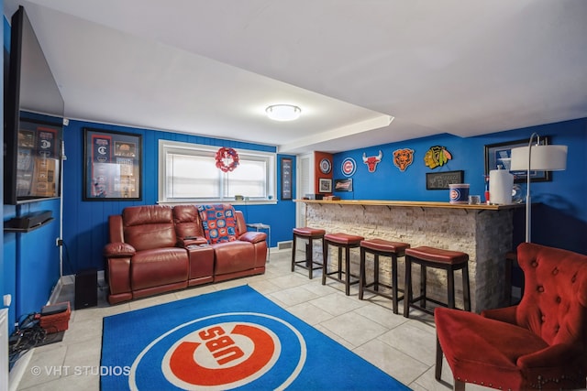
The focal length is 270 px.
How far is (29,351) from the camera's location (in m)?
2.03

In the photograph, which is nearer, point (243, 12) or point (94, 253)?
point (243, 12)

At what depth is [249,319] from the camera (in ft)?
8.86

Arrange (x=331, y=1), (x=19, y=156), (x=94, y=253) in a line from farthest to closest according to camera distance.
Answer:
1. (x=94, y=253)
2. (x=19, y=156)
3. (x=331, y=1)

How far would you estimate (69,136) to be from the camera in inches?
149

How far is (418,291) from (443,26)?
2894 mm

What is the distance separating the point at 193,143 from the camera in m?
4.79

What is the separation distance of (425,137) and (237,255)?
3.40 metres

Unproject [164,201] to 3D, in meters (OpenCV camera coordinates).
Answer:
(-2.17, 0.11, 4.52)

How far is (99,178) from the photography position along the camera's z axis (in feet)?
13.0

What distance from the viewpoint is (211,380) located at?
1838mm

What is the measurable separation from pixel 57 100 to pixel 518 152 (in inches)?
165

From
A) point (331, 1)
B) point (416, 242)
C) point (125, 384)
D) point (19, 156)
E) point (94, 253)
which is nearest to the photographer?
point (331, 1)

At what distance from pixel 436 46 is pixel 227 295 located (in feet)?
10.6

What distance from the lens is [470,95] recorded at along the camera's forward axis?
2260 mm

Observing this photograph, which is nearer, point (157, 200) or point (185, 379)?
point (185, 379)

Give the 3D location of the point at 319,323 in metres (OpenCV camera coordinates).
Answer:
(0.25, 1.25, 2.62)

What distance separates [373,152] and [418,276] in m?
2.51

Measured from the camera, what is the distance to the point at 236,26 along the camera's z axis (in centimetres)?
138

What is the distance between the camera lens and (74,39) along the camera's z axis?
187 centimetres

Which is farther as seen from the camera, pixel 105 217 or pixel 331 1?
pixel 105 217

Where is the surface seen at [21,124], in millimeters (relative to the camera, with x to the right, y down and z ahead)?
(-1537, -399, 1517)

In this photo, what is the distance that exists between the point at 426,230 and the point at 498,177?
0.93 m
